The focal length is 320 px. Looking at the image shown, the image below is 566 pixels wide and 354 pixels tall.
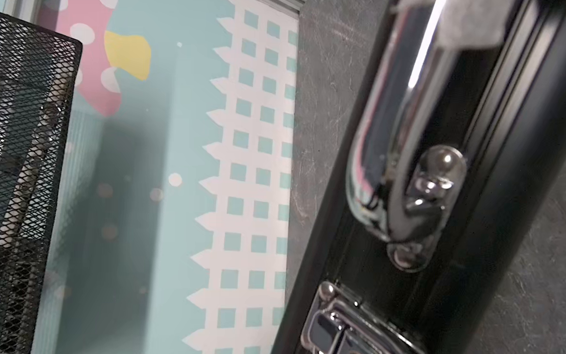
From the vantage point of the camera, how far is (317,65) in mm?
582

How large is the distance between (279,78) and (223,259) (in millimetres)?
369

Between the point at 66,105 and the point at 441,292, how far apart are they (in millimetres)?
391

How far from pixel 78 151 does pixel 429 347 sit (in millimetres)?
544

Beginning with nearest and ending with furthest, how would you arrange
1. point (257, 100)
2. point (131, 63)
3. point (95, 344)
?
point (95, 344)
point (131, 63)
point (257, 100)

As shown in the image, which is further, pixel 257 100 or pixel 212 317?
pixel 257 100

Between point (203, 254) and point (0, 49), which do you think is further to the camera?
point (203, 254)

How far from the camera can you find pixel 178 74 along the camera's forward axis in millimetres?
598

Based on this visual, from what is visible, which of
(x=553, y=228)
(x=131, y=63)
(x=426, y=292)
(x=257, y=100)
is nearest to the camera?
(x=426, y=292)

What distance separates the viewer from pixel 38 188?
327 mm

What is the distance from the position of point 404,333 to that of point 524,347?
0.20 meters

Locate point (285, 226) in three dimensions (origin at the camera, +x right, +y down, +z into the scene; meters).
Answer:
(0.007, 0.093, 0.627)

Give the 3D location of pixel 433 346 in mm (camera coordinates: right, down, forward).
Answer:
(44, 46, 88)

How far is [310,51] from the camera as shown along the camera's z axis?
616 millimetres

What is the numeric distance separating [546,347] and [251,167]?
1.629 ft

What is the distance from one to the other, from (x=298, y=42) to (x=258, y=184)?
28.2 cm

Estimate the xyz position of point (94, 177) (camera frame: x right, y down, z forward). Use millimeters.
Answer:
(-280, 3, 502)

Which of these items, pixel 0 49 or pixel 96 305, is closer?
pixel 0 49

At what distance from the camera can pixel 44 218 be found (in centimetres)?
32.3

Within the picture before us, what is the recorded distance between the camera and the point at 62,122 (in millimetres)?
348

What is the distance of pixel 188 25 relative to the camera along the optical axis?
2.057ft

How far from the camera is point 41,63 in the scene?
35.3cm

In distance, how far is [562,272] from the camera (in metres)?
0.21
